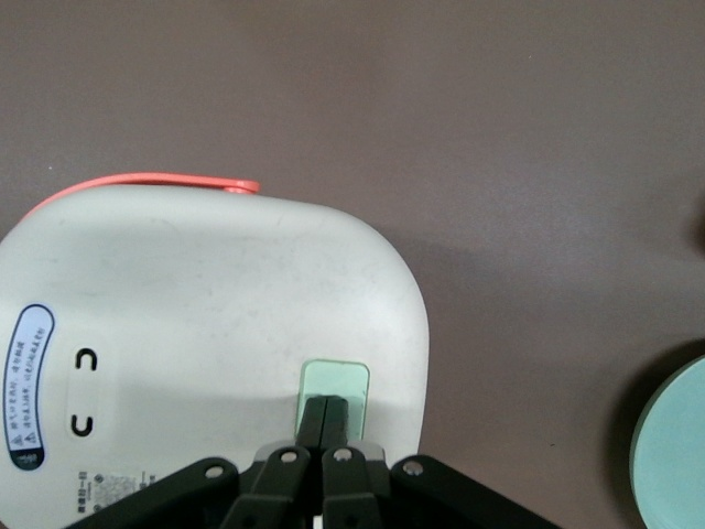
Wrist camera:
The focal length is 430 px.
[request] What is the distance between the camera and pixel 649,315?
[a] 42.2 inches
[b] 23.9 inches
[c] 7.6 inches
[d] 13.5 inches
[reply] d
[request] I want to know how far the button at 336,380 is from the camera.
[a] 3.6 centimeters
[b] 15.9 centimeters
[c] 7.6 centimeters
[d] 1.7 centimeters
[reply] b
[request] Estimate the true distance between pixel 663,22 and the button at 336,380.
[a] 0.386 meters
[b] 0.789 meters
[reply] a
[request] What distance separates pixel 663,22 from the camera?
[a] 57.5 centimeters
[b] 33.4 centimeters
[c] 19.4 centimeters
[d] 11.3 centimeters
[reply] b
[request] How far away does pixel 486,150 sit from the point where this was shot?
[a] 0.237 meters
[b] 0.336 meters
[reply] b
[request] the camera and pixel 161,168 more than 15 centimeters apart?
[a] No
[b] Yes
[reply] b
